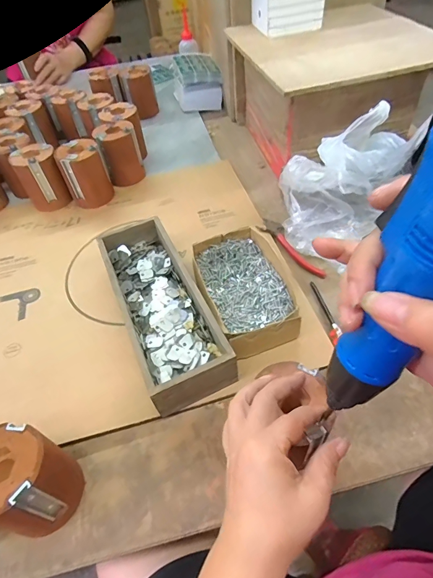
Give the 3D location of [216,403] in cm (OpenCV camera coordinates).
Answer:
(0.0, 13.9, 43.5)

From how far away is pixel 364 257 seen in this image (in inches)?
7.01

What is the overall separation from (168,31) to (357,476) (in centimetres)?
237.6

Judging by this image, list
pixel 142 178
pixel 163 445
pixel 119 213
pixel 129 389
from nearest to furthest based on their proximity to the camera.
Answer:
pixel 163 445 < pixel 129 389 < pixel 119 213 < pixel 142 178

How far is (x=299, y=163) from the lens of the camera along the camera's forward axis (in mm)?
510

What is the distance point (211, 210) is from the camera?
2.134 ft

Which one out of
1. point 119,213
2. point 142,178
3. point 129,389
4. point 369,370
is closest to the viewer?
point 369,370

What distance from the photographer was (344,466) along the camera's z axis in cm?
37.6

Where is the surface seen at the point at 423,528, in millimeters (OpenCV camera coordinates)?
(270, 312, 466)

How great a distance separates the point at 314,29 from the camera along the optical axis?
65.3 cm

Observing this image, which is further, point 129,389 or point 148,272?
point 148,272

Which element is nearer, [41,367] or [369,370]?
[369,370]

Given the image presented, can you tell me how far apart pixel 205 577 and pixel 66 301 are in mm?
415

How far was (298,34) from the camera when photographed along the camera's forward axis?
25.50 inches

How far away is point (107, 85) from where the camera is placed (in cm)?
84.6

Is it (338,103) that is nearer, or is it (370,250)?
(370,250)

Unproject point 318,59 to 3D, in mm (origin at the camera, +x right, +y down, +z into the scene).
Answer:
(164, -367, 573)

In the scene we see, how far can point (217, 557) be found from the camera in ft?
0.746

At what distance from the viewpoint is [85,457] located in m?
0.407

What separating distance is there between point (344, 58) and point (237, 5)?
274 millimetres

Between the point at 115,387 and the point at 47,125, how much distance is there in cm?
63.9

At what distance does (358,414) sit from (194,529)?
21.3 centimetres

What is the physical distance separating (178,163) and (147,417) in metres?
0.540
